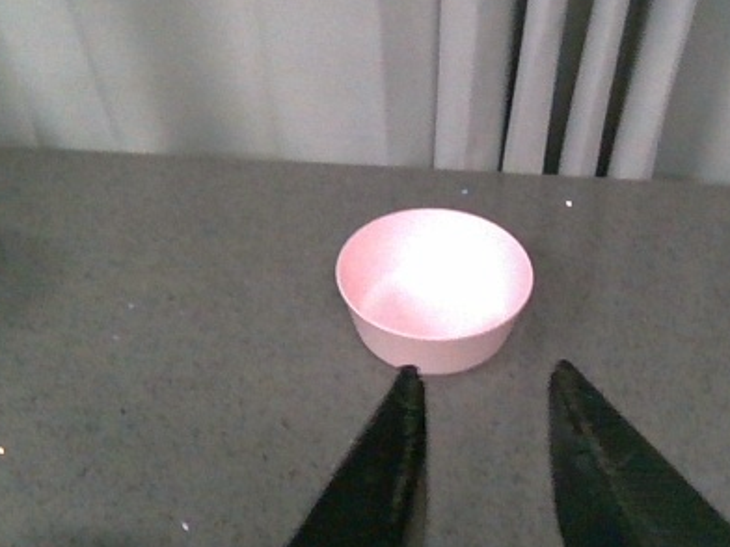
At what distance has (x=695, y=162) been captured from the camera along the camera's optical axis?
61.5cm

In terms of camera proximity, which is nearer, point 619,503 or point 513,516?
point 619,503

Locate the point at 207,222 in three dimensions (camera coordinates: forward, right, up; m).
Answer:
(0.579, -0.120, 0.040)

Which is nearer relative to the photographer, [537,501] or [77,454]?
[537,501]

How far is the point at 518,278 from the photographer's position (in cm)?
45.8

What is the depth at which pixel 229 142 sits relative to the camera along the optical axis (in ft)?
2.15

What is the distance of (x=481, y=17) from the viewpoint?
516mm

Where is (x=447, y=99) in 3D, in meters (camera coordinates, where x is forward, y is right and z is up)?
(0.576, 0.065, 0.138)

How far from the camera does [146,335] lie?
486 millimetres

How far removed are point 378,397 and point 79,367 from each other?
18.3 centimetres

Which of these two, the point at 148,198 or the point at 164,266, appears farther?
the point at 148,198

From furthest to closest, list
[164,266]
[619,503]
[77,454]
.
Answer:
[164,266]
[77,454]
[619,503]

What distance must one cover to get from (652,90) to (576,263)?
0.496ft

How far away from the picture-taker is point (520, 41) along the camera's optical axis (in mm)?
548

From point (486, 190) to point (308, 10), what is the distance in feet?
0.66

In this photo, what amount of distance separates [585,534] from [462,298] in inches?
16.27

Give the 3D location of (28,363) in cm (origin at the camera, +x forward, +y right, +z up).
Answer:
(47.1, -20.4, -5.4)

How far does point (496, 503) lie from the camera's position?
1.256 feet

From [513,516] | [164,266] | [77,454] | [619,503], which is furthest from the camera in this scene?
[164,266]

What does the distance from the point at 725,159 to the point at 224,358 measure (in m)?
0.44

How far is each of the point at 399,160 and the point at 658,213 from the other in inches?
8.61

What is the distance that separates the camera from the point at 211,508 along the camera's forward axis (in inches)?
15.30

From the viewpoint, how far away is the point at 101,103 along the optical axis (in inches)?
24.98
